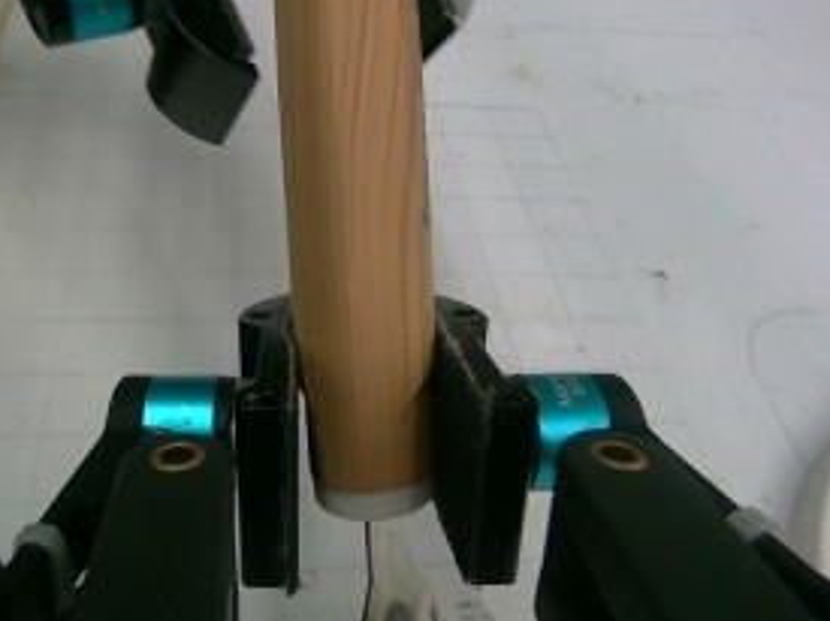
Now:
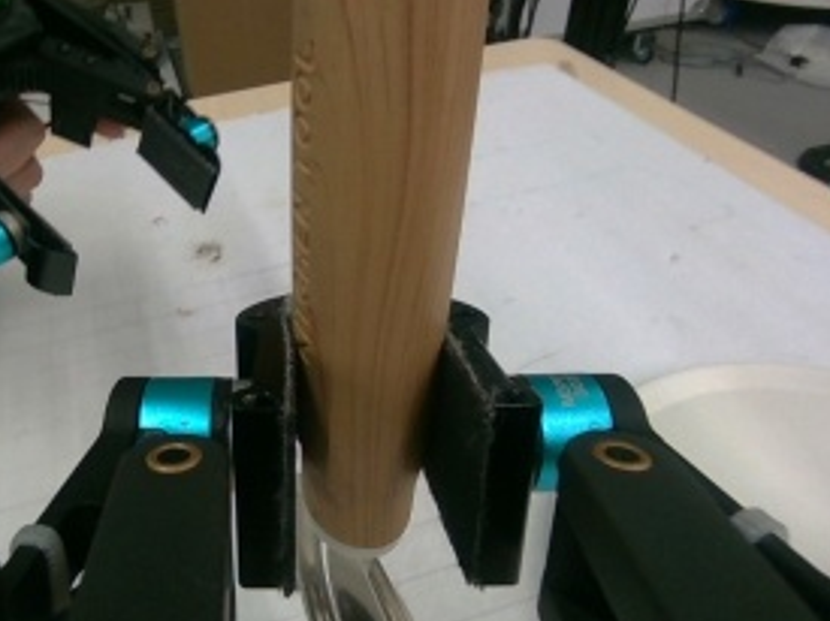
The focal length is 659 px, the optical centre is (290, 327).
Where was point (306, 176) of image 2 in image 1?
moved
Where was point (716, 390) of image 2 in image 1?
out of view
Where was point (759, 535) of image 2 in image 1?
on the gripper
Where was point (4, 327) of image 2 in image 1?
[102, 90]
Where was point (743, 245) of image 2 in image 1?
out of view
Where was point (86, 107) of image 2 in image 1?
moved
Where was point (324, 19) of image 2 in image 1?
moved
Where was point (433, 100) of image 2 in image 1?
moved
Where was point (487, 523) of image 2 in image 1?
on the gripper
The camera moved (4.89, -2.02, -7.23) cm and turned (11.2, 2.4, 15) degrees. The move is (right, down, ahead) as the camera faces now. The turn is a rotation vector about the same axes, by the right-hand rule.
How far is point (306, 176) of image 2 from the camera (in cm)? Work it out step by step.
In image 1: it moved, so can't triangulate
Estimated depth ≈ 8.2 cm
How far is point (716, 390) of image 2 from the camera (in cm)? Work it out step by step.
In image 1: out of view, so can't triangulate
Estimated depth ≈ 27.5 cm
